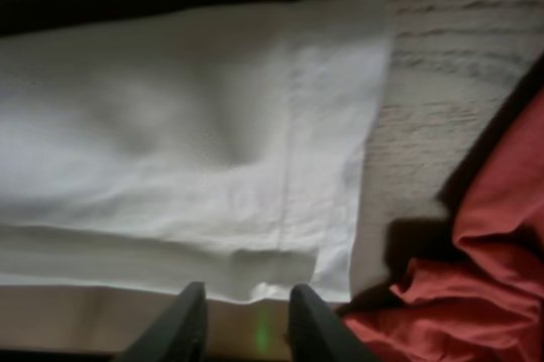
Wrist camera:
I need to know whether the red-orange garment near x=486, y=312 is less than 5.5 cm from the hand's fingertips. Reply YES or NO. NO
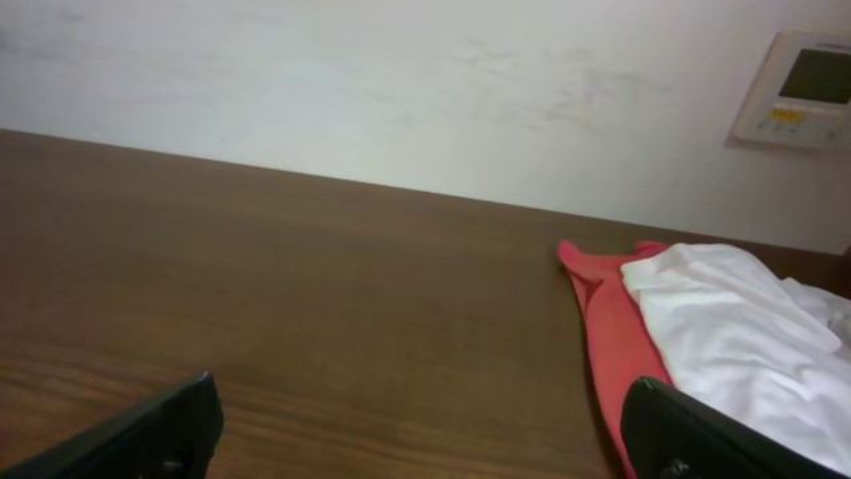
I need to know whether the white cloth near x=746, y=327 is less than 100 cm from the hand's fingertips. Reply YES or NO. YES
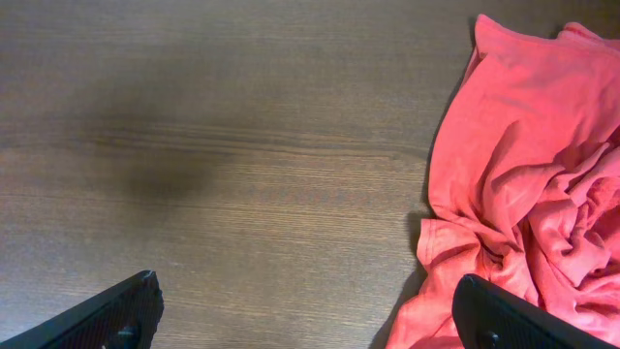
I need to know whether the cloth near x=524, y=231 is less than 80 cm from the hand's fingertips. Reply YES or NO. YES
